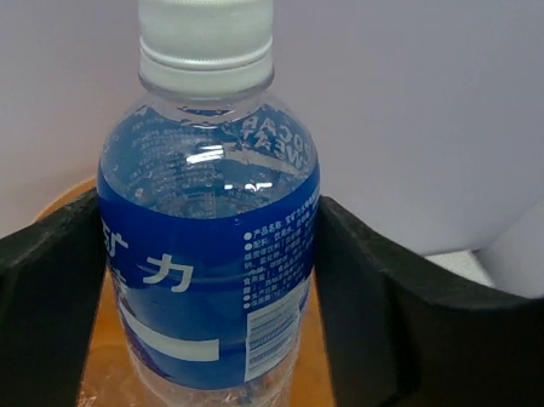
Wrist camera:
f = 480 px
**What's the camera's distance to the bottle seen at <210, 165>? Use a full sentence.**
Measured from the camera, the bottle seen at <210, 165> is 113 mm away.

